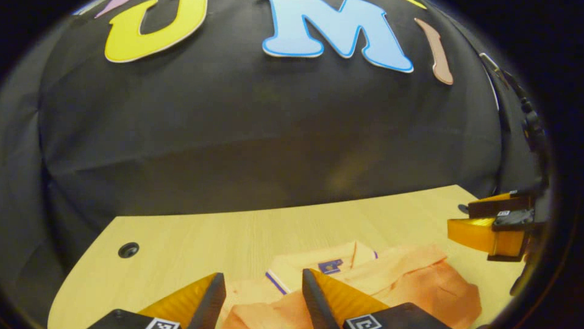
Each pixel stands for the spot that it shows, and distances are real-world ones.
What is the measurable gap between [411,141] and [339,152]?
0.720 feet

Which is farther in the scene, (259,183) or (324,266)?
(259,183)

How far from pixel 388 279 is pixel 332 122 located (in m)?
0.360

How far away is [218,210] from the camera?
445mm

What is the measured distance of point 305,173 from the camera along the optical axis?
1.489 ft

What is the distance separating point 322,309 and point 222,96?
1.399ft

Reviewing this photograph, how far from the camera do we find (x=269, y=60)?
1.206 ft

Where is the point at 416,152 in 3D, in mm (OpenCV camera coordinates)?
(355, -50, 472)

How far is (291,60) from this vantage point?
371mm

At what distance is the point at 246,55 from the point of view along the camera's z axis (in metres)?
0.357

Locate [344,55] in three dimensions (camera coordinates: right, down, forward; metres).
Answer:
(0.133, -0.293, 0.380)

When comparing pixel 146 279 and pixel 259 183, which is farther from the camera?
pixel 259 183

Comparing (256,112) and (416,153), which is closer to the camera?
(256,112)

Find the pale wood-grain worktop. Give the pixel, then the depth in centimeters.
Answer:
(238, 240), 31.2 centimeters

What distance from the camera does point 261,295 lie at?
0.642 ft

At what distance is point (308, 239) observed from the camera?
31.4cm

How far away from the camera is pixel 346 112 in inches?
16.83

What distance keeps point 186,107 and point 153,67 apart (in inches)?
6.29
